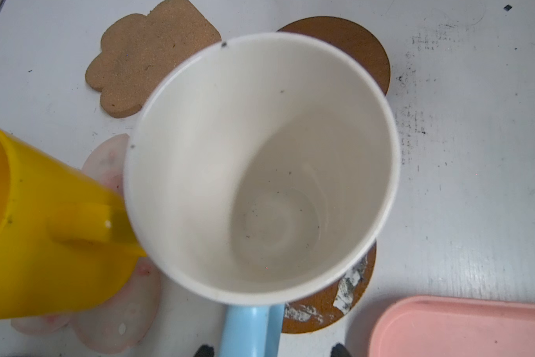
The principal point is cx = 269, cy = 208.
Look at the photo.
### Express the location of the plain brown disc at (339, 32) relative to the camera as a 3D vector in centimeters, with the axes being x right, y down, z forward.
(5.8, -13.4, 21.8)

